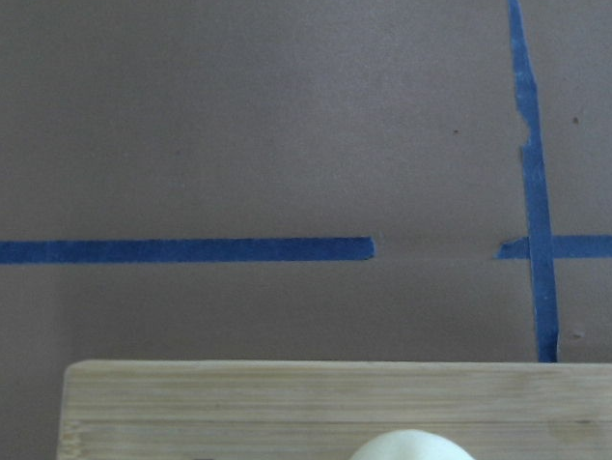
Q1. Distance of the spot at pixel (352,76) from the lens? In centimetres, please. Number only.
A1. 20.4

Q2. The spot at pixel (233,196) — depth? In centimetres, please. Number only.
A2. 19.4

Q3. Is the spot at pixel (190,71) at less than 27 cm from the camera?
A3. yes

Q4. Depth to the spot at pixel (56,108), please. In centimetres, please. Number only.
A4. 19.9

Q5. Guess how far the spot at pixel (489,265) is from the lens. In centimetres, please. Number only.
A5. 19.0

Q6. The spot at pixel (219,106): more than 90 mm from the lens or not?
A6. yes

